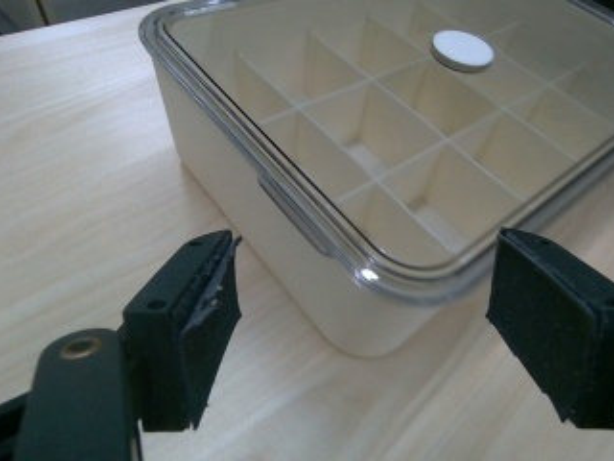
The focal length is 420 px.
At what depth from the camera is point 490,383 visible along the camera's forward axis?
0.664ft

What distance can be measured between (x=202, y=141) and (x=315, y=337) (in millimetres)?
112

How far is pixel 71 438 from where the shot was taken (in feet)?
0.164

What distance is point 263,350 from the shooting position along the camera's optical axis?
0.200 meters

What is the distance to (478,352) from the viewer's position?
21.1 centimetres

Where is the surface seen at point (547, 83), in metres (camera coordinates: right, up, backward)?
(0.167, 0.102, -0.280)

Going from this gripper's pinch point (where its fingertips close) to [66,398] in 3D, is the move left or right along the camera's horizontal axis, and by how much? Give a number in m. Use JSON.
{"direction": "left", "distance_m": 0.047}

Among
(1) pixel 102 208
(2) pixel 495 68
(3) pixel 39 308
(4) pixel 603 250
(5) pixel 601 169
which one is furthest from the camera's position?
(2) pixel 495 68

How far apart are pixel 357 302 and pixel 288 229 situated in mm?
42

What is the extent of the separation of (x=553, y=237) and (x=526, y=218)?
0.131 meters

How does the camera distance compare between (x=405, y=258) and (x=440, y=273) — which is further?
(x=405, y=258)

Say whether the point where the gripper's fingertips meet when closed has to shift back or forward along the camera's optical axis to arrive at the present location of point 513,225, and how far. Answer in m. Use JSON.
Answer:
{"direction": "forward", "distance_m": 0.040}

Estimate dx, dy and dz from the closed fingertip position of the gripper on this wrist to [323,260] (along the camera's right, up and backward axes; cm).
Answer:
(-0.8, -0.4, -4.4)

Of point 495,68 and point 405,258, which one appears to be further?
point 495,68

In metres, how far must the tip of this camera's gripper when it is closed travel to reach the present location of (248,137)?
0.078

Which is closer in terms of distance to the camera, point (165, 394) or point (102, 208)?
point (165, 394)

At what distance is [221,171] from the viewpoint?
0.206 meters

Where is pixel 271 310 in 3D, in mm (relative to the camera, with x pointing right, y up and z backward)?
(-18, -40, -212)

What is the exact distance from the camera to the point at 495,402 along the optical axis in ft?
0.646

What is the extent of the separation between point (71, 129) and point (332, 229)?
8.41 inches

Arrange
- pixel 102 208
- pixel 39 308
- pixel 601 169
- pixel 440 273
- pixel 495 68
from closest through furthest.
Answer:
1. pixel 440 273
2. pixel 601 169
3. pixel 39 308
4. pixel 102 208
5. pixel 495 68

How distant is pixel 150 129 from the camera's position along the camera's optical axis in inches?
10.91

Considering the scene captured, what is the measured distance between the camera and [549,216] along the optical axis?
0.527ft

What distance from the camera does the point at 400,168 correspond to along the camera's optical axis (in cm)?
21.1

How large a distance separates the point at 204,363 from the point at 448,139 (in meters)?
0.196

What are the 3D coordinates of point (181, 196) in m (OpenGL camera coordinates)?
(-0.073, 0.020, -0.248)

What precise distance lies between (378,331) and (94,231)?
0.160m
